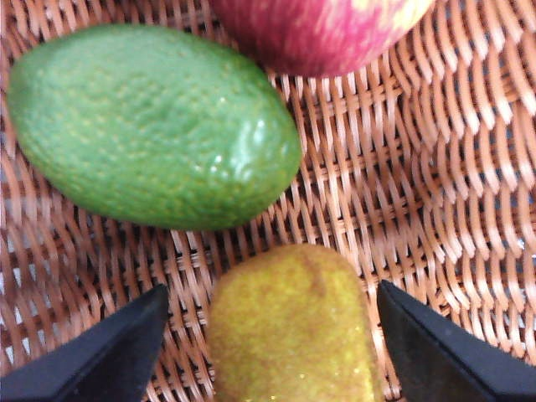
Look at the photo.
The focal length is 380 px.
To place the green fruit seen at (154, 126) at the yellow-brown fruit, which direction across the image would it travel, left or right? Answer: right
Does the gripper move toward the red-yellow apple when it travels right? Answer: yes
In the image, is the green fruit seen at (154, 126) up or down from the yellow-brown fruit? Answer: up
